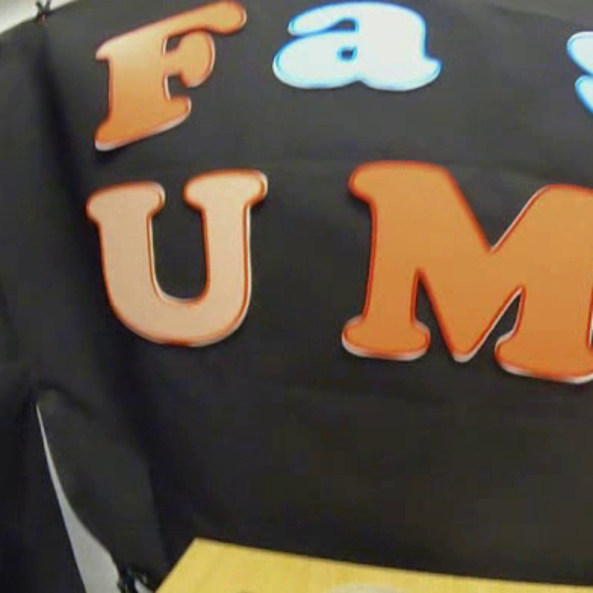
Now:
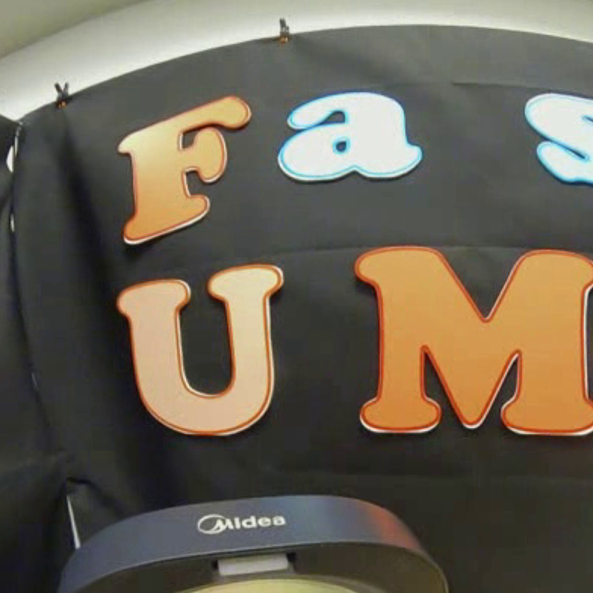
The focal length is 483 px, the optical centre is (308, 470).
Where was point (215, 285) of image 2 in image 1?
[192, 190]
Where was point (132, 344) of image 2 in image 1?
[101, 248]
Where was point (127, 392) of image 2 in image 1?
[96, 297]
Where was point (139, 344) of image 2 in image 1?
[109, 249]
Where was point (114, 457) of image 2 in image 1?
[83, 359]
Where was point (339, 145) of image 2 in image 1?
[344, 54]
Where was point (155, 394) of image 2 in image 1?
[124, 299]
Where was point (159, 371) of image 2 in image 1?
[129, 276]
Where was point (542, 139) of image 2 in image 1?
[582, 74]
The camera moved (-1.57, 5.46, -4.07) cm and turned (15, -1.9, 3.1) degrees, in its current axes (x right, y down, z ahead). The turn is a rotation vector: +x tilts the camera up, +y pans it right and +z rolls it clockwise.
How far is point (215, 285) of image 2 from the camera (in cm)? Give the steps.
Match in image 1: (192, 190)
Lens distortion: too large to triangulate
Estimated depth: about 72.3 cm
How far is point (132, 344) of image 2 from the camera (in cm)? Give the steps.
Match in image 1: (101, 248)
Lens distortion: too large to triangulate
Estimated depth: about 82.6 cm
